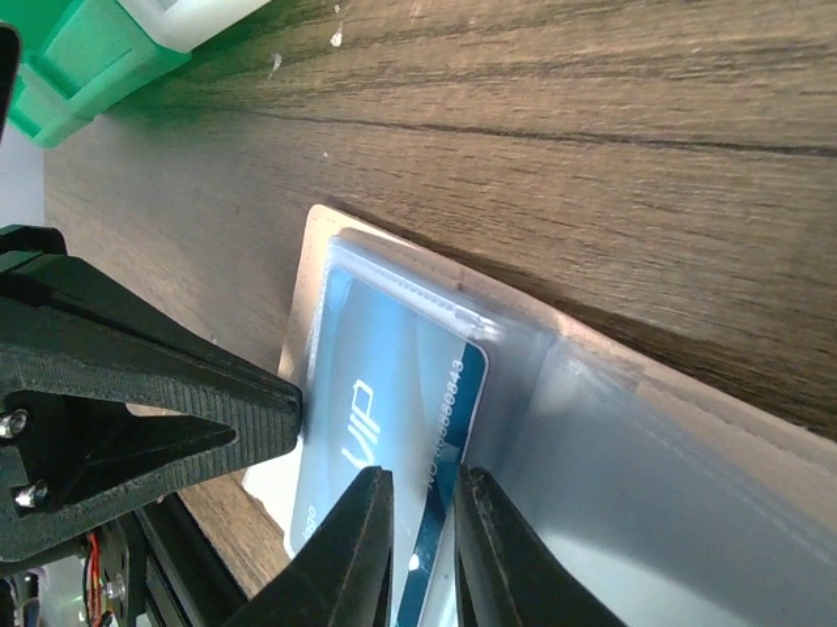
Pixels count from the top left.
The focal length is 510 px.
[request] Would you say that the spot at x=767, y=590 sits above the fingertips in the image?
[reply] No.
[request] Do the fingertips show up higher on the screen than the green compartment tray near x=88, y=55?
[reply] No.
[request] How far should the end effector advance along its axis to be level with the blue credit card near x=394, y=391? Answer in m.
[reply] The blue credit card near x=394, y=391: 0.017 metres.
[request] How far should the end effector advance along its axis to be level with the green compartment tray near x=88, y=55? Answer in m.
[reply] The green compartment tray near x=88, y=55: 0.129 metres.
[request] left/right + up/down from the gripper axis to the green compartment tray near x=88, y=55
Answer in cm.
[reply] It's 12.0 centimetres left and 7.9 centimetres up in the gripper's frame.
